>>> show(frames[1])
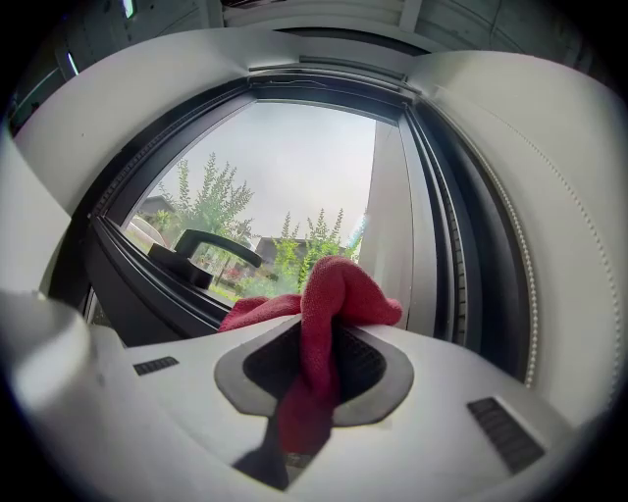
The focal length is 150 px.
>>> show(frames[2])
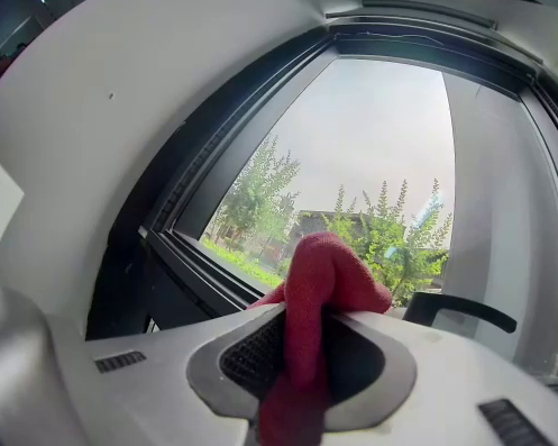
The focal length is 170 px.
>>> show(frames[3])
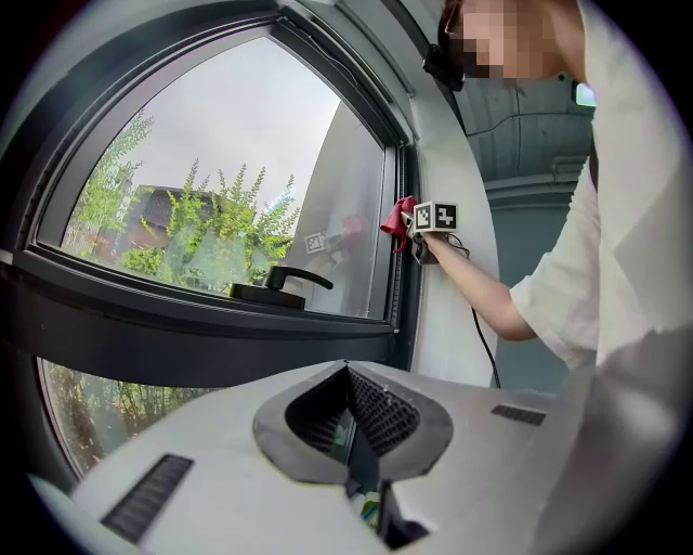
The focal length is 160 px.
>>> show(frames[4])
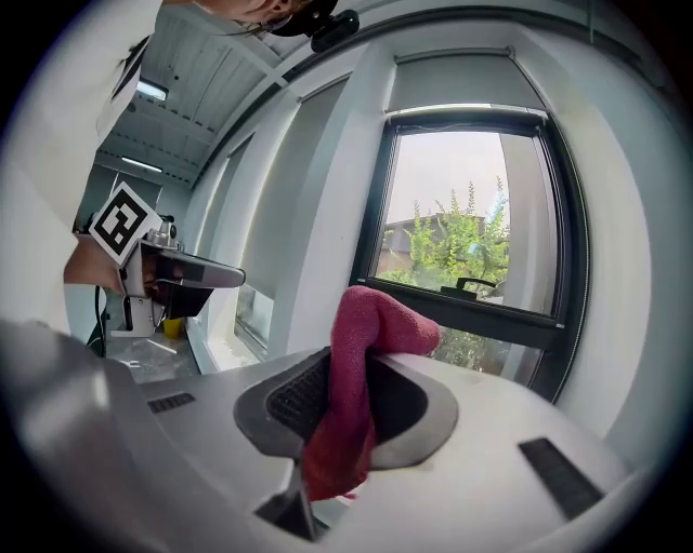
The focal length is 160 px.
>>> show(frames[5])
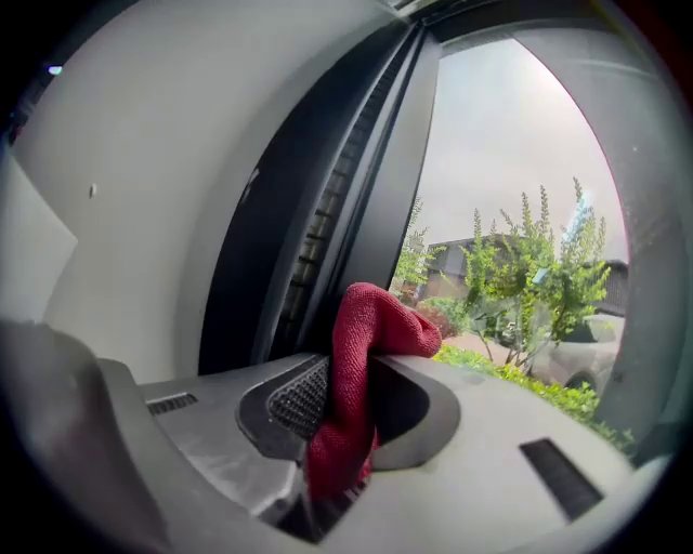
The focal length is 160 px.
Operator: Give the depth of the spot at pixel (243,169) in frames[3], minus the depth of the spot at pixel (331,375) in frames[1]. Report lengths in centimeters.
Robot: 15.7
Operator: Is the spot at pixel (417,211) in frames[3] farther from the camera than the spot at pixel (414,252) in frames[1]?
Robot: yes
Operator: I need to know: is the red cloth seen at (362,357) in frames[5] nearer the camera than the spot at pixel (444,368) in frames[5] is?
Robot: no
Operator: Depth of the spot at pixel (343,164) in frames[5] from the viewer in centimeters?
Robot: 8.7
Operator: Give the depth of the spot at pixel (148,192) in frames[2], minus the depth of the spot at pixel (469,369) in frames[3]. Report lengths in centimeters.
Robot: -10.5
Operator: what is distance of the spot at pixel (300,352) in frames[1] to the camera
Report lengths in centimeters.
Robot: 8.7
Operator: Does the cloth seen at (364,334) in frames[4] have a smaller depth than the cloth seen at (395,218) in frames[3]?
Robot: yes
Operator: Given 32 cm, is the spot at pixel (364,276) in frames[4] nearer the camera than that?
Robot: no
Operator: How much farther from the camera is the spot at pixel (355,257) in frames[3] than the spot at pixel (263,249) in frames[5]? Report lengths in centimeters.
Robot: 42.6
